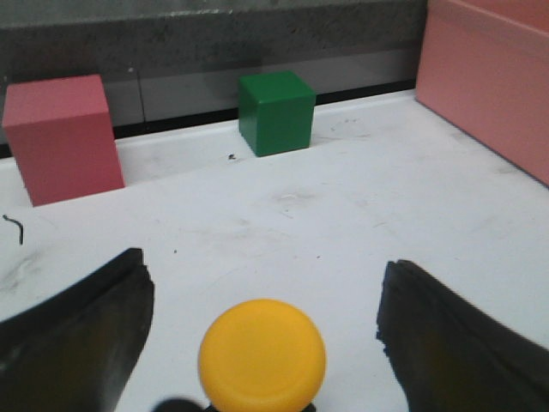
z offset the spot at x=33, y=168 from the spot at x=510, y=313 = 4 centimetres
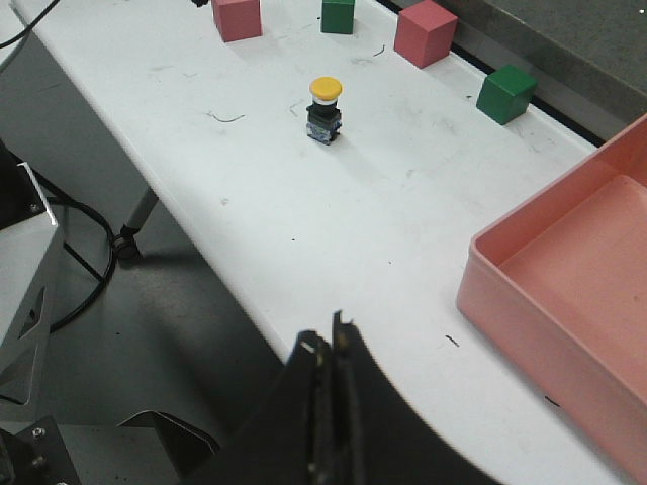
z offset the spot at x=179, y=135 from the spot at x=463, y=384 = 18 centimetres
